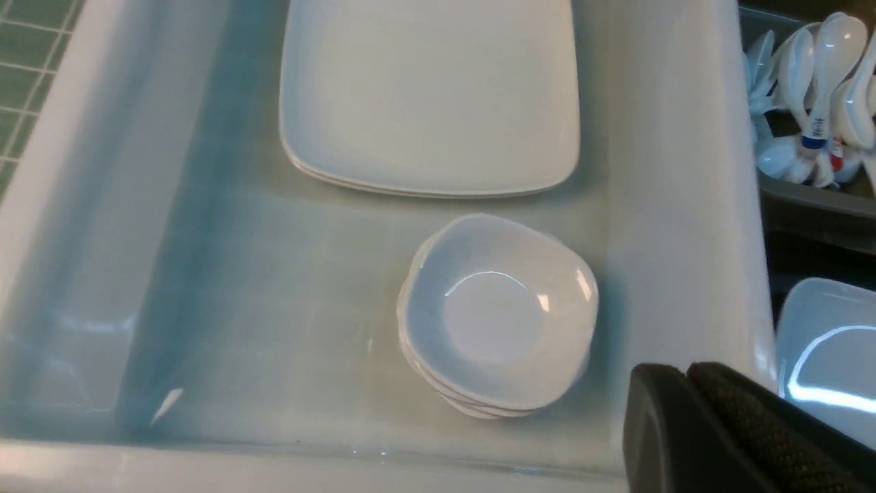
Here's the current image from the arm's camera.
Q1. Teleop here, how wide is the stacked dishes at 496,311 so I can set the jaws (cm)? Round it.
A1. 13 cm

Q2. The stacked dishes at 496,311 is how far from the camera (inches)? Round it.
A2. 17 in

